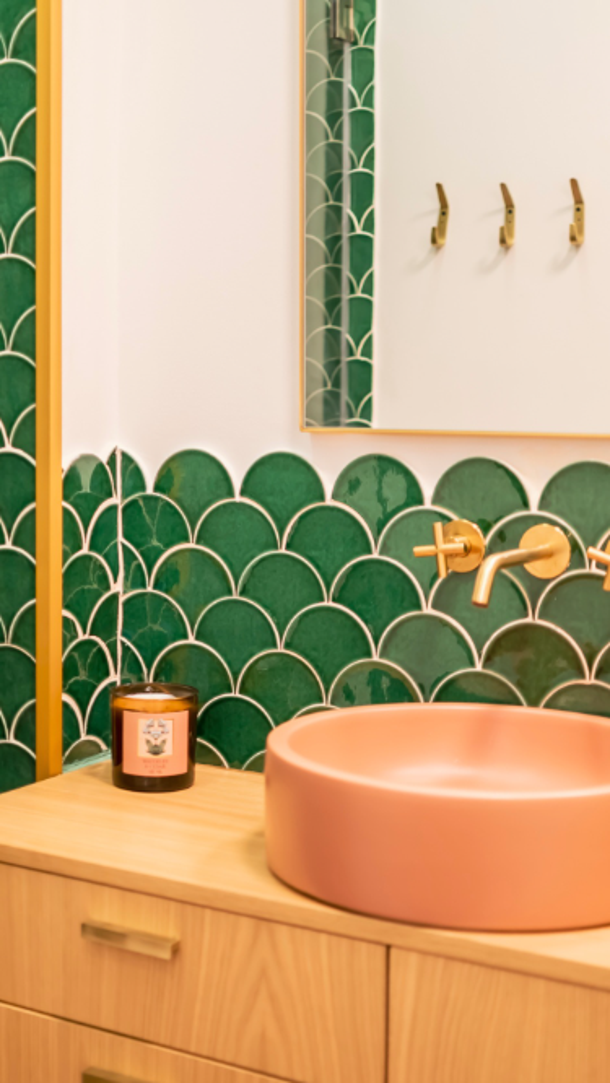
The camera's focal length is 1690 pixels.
Prompt: How far does the amber glass candle jar lie from the point of view of this shot?
Response: 1.6 meters, roughly.

Prompt: What's the depth to the candle label?
Response: 1.6 meters.

Prompt: distance from camera to the gold drawer pull handle at [130, 940]?
Response: Depth: 1.4 meters.

Prompt: i need the depth for pixel [296, 461]
Response: Around 1.6 meters.

Prompt: Would you say pixel [231, 287] lies more than 3.6 meters from where the camera is? Yes or no?
Response: no

Prompt: At what distance from the camera does pixel [130, 231] appear?
Response: Roughly 1.7 meters.

Prompt: Estimate the distance from the camera to pixel [147, 537].
Response: Around 1.7 meters.

